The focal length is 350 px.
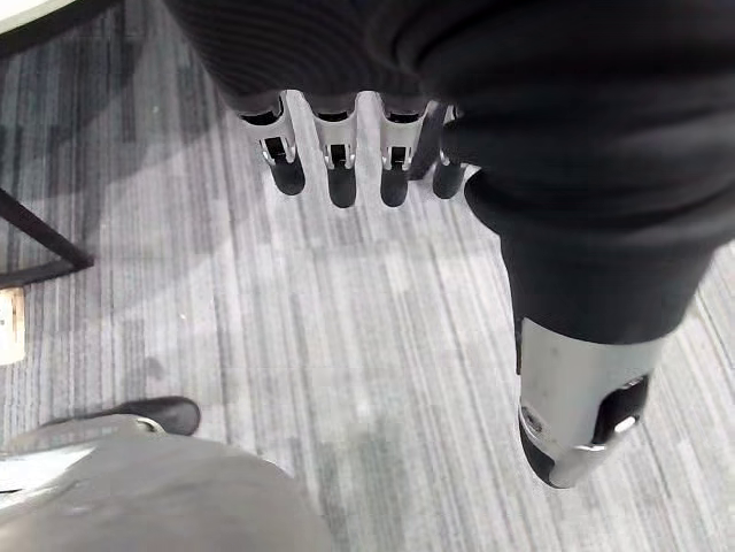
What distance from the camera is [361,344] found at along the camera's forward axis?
59.5 centimetres

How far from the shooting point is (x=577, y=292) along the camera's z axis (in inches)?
2.62

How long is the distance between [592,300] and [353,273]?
1.857 ft

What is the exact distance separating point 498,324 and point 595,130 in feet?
2.146

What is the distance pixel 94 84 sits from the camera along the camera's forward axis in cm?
61.1

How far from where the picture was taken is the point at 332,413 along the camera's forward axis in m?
0.557

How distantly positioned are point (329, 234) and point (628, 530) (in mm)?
742

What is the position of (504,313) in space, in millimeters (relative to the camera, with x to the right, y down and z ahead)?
(245, 51, 673)

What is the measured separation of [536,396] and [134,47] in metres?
0.879

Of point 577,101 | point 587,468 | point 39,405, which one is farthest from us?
point 39,405

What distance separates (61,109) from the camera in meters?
0.586

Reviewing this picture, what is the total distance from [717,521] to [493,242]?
0.679 m

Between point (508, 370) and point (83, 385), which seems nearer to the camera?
point (83, 385)

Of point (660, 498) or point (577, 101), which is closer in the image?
point (577, 101)

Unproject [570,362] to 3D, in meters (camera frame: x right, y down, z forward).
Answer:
(0.042, 0.017, 0.076)

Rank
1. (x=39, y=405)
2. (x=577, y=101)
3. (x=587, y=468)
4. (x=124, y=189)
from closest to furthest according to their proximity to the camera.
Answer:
(x=577, y=101) < (x=587, y=468) < (x=39, y=405) < (x=124, y=189)

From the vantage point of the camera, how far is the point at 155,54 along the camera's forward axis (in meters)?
0.651

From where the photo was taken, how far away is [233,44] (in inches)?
2.89

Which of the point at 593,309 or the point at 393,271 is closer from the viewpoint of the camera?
the point at 593,309

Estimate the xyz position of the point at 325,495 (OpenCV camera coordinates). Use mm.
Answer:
(-79, 312, 524)

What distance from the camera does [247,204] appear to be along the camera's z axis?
61.4 cm

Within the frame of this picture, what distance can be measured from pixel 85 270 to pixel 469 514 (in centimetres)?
70.9

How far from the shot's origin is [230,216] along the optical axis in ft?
1.974
